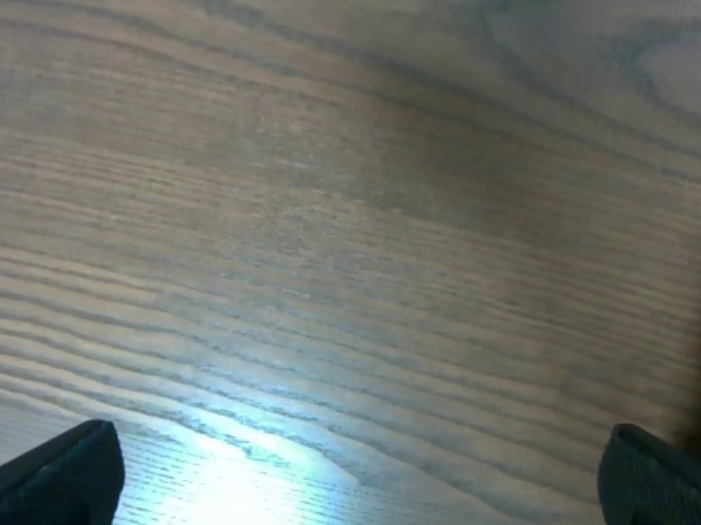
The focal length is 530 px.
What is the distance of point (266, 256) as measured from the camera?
27.7cm

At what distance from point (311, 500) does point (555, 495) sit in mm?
127

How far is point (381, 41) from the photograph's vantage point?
0.924 ft

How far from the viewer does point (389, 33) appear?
28.2 centimetres

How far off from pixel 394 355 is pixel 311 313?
48 millimetres

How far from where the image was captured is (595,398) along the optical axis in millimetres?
271

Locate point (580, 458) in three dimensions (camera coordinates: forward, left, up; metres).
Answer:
(0.269, -0.120, -0.102)

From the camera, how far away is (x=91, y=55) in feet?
0.929

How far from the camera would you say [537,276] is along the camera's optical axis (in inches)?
10.80

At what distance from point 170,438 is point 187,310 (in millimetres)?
68

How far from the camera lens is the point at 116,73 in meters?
0.282

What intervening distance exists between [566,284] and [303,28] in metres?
0.196

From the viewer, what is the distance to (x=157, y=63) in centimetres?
28.2

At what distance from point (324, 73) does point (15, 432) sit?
25.1cm

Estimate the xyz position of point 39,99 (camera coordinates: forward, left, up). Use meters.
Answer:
(0.282, 0.168, 0.088)

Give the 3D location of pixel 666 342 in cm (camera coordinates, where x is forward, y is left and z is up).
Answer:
(27.2, -16.7, -4.2)

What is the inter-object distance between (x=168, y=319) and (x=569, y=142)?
233mm

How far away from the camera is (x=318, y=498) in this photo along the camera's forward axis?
0.271 meters
